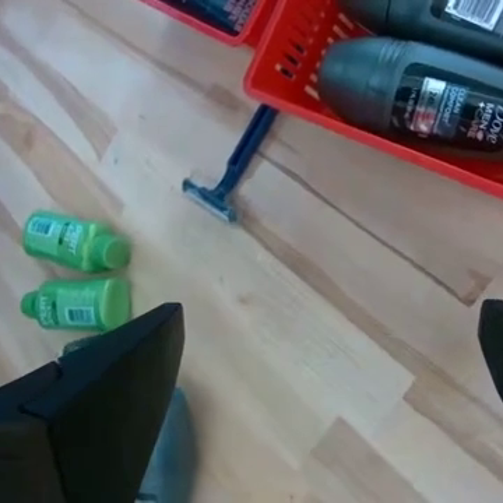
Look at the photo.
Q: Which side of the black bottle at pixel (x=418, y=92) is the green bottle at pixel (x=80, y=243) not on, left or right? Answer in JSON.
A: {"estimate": "right"}
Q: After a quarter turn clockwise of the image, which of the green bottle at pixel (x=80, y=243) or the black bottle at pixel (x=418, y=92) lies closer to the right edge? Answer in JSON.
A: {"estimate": "the black bottle"}
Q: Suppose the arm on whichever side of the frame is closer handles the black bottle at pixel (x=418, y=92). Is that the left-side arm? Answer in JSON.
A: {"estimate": "no"}
